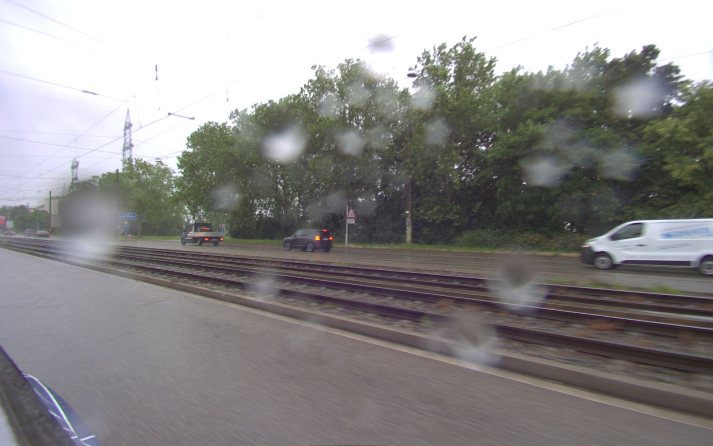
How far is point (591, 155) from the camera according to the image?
20186mm

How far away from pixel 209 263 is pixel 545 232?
20.1 m

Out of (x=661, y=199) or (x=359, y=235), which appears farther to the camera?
(x=359, y=235)

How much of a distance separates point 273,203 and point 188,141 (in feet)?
54.5

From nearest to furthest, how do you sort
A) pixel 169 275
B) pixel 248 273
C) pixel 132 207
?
pixel 169 275 < pixel 248 273 < pixel 132 207

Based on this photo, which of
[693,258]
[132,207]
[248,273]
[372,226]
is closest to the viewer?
[248,273]

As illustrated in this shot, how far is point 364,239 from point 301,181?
26.4ft

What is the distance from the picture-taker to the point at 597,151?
1987cm

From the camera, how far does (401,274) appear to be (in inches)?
432

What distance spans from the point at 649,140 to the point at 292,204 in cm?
4087

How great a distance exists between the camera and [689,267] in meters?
12.8

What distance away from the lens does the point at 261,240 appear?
40703mm

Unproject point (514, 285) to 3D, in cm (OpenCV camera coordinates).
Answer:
(391, 148, 886)

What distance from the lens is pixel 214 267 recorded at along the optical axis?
1269 cm

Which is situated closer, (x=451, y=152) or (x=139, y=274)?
(x=139, y=274)

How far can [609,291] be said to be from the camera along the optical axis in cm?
778

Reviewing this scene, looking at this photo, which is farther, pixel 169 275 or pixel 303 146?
pixel 303 146

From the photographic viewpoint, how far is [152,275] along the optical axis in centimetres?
976

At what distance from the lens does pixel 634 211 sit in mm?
19615

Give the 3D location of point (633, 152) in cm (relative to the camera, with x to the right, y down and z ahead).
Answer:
(1478, -351, 1939)

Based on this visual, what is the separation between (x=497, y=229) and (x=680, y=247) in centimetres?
1242

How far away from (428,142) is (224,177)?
1141 inches

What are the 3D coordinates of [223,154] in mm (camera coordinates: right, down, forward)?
(-14520, -7503, 42260)
